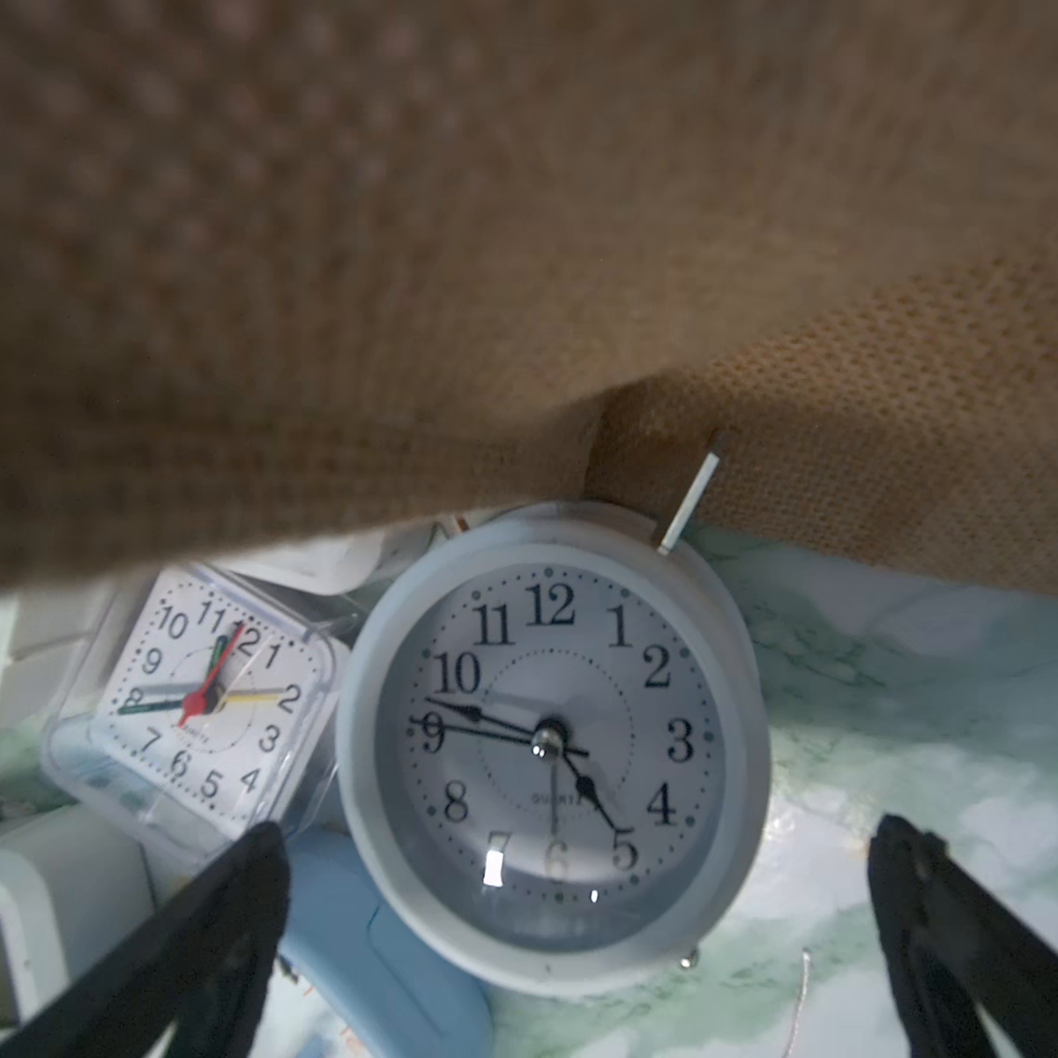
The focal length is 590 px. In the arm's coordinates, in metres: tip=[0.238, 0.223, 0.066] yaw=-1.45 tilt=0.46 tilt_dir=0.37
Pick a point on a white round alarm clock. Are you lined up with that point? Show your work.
White round alarm clock: at (552, 741)
Going straight down, the gripper lands at: (570, 800)
Offset right in the image ≈ -0.004 m
Offset up in the image ≈ 0.011 m
Image right, in the arm's axes = (cos(yaw), sin(yaw)) = (cos(-1.45), sin(-1.45)) = (0.121, -0.993)
Image up, in the arm's axes = (-sin(yaw), cos(yaw)) = (0.993, 0.121)
Move = offset right × image right + offset up × image up = -0.004 × (0.121, -0.993) + 0.011 × (0.993, 0.121) = (0.010, 0.005) m
Target = tip + move = (0.238, 0.223) + (0.010, 0.005) = (0.248, 0.228) m
Distance to move = √(0.010² + 0.005²) = 0.011 m
Lined up (within 0.02 m)? 0.011 < 0.02, so yes
